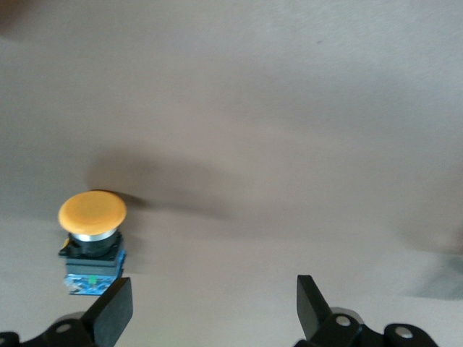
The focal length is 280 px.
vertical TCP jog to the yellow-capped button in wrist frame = Up 0.037 metres.
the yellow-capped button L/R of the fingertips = Left.
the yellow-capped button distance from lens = 0.180 metres.
